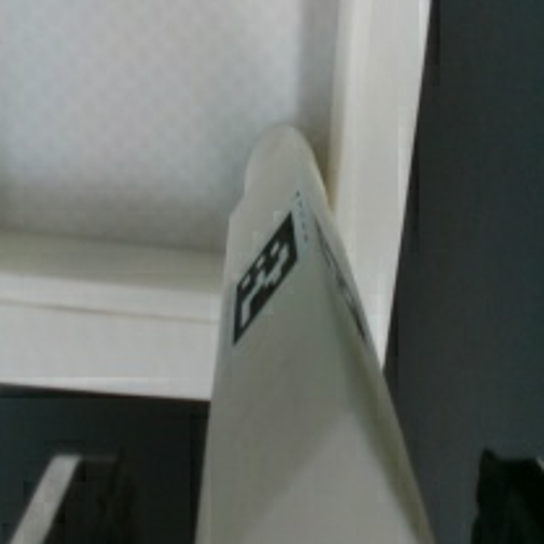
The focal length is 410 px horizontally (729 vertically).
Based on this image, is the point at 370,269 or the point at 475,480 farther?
the point at 475,480

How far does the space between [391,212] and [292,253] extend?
74mm

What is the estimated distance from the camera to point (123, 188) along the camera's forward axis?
0.18m

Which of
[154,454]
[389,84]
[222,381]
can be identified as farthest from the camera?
[154,454]

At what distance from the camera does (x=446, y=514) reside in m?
0.23

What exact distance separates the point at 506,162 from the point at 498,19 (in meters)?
0.04

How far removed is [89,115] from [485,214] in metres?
0.18

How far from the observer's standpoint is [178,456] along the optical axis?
216 mm

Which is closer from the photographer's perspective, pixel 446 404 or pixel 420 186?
pixel 420 186

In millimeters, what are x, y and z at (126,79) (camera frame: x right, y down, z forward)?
(-60, -45, 170)

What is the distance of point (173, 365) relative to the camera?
171 millimetres

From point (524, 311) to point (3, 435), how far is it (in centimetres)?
26.2

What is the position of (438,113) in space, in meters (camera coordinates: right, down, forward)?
(0.073, -0.039, 0.181)

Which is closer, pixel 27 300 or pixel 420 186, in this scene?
pixel 27 300

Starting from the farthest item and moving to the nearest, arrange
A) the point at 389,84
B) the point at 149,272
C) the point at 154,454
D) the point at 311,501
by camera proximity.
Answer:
the point at 154,454 → the point at 149,272 → the point at 389,84 → the point at 311,501

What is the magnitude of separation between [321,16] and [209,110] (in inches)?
2.03

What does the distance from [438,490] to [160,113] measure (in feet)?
0.60

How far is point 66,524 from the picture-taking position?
7.0cm

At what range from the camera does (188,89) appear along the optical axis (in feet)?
0.56

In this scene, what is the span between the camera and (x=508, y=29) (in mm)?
175

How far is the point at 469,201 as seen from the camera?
19.1 cm

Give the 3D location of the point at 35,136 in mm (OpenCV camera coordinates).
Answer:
(-99, -32, 173)

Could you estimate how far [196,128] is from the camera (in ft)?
0.58
